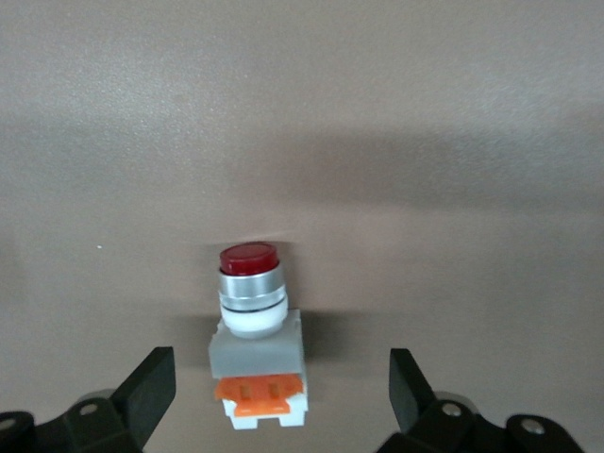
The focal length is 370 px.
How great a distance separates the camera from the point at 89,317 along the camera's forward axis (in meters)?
0.174

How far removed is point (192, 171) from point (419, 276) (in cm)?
11.1

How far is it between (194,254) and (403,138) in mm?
104

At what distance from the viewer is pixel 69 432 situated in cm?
9.5

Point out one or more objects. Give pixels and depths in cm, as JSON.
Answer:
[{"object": "red button", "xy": [258, 330], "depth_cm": 14.8}]

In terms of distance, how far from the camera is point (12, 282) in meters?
0.169

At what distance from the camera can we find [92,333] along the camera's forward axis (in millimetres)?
176

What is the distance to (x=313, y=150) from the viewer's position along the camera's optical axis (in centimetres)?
15.4

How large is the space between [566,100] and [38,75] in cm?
21.5

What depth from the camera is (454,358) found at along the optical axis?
0.178 meters

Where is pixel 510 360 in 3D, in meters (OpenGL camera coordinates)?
(0.101, -0.064, -0.178)

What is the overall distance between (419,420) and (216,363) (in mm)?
83

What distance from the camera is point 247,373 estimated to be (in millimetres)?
149

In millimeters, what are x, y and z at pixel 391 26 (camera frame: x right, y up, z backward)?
(34, 79, -141)

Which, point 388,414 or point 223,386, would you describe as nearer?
point 223,386

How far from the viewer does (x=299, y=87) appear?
14.7 cm

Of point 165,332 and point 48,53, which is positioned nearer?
point 48,53
